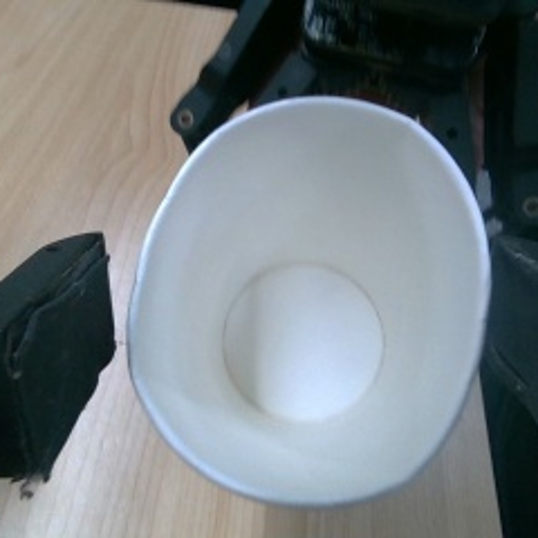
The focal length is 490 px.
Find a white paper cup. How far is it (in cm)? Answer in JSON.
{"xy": [308, 308], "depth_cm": 13.1}
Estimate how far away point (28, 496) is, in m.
0.208
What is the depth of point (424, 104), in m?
0.141
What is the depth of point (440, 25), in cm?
13.6
